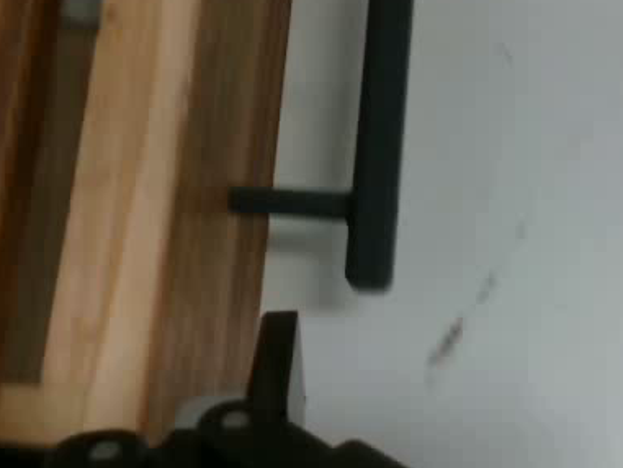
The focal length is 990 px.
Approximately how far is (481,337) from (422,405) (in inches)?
1.26

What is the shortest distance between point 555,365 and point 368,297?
7.1 centimetres

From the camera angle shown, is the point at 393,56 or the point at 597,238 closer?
the point at 393,56

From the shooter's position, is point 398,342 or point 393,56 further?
point 398,342

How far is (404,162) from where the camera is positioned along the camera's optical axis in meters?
0.376

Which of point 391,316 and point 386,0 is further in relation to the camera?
point 391,316

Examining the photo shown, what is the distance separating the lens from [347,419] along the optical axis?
14.06 inches

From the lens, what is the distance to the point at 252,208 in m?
0.327

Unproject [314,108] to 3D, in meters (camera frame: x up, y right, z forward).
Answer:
(0.049, 0.001, 0.388)

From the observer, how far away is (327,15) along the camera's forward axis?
396 millimetres

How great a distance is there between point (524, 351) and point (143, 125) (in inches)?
6.39

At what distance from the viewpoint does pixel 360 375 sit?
360 mm

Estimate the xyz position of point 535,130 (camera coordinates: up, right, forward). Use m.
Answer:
(0.039, 0.085, 0.369)

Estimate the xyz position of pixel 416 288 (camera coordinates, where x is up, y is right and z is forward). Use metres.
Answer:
(-0.020, 0.039, 0.364)

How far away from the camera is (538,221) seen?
1.183ft

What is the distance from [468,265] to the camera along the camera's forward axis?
1.186 ft

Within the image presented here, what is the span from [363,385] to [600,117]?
0.133 meters

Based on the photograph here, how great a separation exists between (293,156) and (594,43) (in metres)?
0.123

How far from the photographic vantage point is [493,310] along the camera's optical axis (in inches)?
14.02

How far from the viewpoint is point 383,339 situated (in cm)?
36.1

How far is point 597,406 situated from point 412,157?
0.113 m
